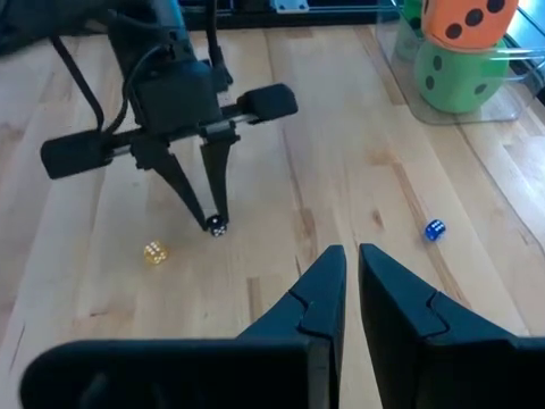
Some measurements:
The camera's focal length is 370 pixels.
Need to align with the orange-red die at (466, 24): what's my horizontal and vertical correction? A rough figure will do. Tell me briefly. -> That's 134 millimetres right and 95 millimetres up.
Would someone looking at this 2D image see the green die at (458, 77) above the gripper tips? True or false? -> True.
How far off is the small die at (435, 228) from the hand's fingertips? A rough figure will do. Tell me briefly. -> That's about 250 millimetres.
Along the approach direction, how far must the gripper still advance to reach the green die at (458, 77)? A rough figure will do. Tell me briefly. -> 350 millimetres.
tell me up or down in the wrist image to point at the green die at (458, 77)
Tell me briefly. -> Up, as the camera sees it.
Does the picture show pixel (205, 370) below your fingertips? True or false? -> True.
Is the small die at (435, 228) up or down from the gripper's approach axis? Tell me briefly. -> It's down in the gripper's frame.
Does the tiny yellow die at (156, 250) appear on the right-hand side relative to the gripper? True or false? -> false
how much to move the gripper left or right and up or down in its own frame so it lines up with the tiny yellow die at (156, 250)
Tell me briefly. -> The gripper should go 154 millimetres left and 93 millimetres down.
